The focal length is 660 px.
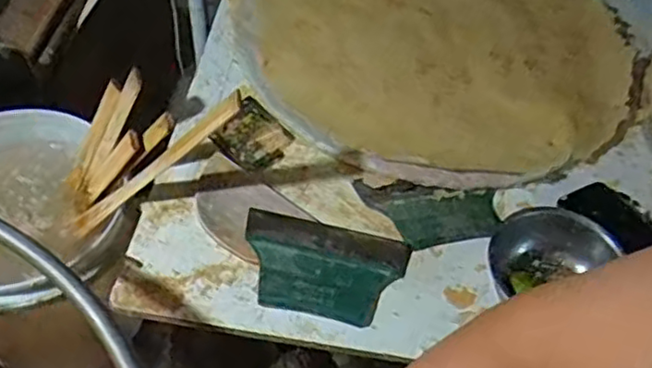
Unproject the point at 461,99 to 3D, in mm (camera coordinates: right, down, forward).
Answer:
(201, -126, 977)

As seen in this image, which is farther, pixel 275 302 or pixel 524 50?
pixel 524 50

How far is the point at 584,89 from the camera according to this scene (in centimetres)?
98.9

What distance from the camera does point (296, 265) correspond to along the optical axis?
30.88 inches

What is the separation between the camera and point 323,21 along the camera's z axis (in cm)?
108.2

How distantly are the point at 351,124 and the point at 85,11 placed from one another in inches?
32.02

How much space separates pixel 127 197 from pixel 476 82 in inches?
21.15

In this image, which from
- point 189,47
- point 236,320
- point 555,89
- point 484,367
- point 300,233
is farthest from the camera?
point 189,47

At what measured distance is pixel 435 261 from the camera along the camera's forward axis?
32.41 inches

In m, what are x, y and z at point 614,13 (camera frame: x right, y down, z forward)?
(0.490, -0.289, 1.114)

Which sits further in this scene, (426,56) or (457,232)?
(426,56)

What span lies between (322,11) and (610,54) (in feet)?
1.533

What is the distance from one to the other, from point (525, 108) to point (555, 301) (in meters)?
0.676

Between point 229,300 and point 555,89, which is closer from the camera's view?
point 229,300

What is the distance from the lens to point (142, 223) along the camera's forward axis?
2.683 ft

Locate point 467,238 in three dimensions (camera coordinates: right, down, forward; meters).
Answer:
(0.182, 0.069, 0.843)

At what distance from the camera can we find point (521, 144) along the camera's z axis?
92.9cm

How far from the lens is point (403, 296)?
0.790 metres

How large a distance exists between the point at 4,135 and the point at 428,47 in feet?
2.134

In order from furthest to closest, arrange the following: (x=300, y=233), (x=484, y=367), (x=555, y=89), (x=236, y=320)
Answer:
(x=555, y=89) > (x=300, y=233) > (x=236, y=320) > (x=484, y=367)

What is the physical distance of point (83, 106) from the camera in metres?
1.491

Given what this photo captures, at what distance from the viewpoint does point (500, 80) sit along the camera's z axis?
1017 mm

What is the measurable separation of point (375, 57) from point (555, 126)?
284 millimetres
